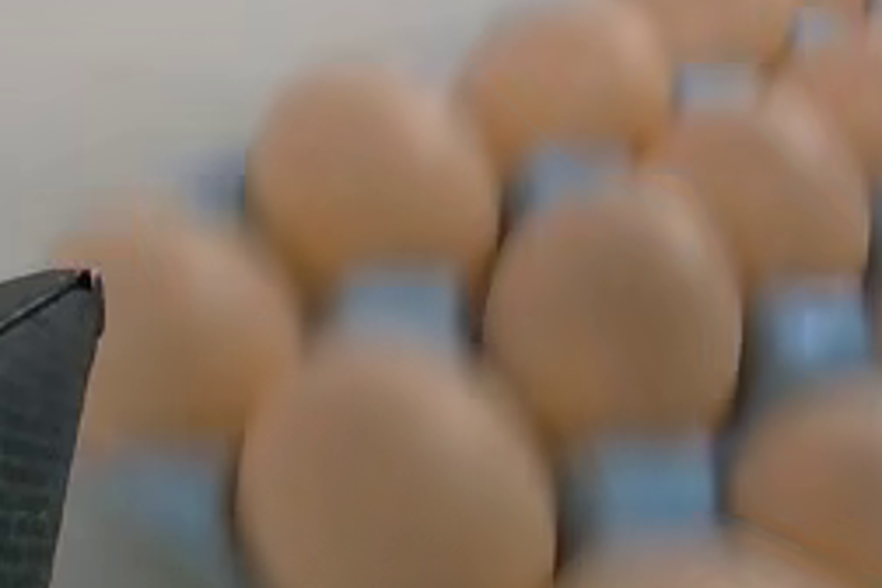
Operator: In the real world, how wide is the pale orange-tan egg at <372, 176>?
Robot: 0.04 m
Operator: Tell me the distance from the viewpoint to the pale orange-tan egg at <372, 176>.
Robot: 0.23 m
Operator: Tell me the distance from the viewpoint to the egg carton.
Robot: 0.20 m
